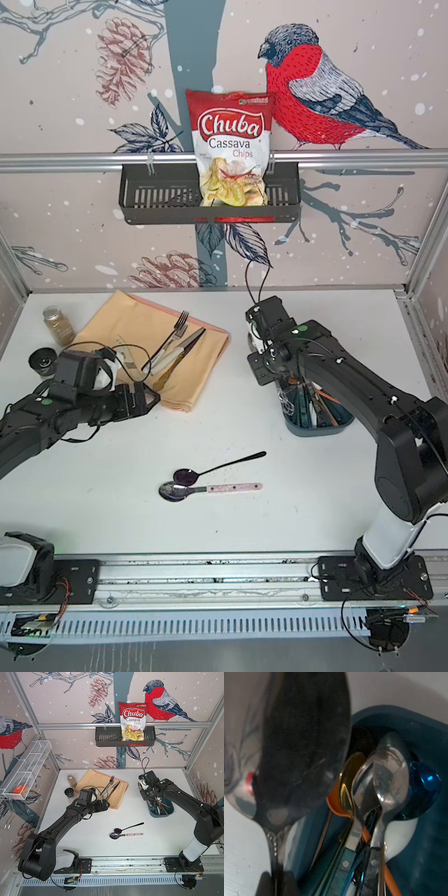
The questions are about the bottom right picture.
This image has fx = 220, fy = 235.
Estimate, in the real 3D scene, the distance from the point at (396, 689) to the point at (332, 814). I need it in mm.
About 146 millimetres, straight-line.
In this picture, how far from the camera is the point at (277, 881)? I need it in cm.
Maybe 8.4 centimetres.
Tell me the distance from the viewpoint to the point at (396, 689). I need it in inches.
Roughly 10.4 inches from the viewpoint.
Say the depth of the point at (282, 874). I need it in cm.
Estimated at 8.5 centimetres.
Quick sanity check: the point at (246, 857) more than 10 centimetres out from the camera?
yes
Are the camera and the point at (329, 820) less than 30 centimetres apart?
yes
